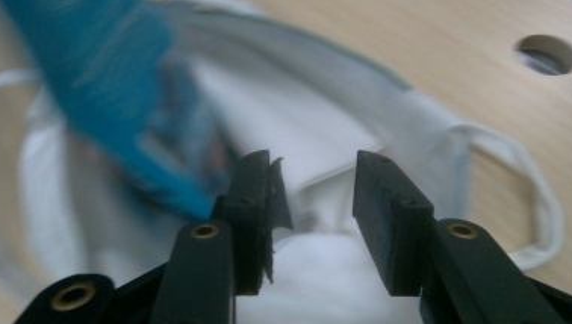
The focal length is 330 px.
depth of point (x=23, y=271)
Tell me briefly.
Roughly 23.5 centimetres.

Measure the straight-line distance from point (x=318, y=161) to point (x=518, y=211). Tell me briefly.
Approximately 14.7 centimetres.

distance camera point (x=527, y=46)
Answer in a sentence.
Point (x=527, y=46) sits about 30.1 centimetres away.

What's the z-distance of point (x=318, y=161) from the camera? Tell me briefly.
Approximately 23.7 centimetres.

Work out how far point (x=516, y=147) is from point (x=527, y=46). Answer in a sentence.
The distance is about 11.3 centimetres.

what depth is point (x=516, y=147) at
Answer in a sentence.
It's roughly 25.7 centimetres from the lens.

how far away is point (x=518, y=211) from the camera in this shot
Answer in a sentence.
Its depth is about 23.6 centimetres.

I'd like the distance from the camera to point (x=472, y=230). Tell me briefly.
7.0 centimetres.

